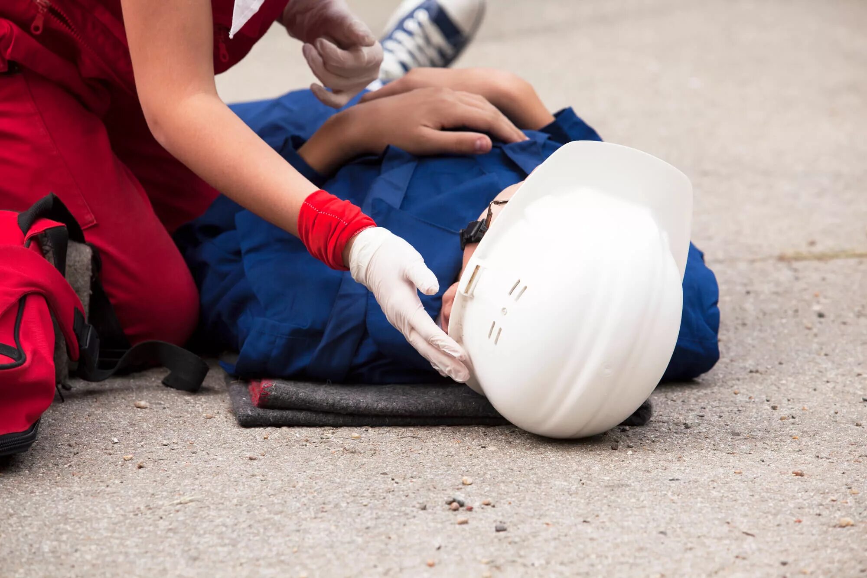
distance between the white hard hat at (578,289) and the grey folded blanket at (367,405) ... 0.28 m.
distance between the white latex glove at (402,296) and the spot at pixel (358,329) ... 0.15 m.
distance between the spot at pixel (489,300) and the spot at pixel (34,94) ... 0.58 m.
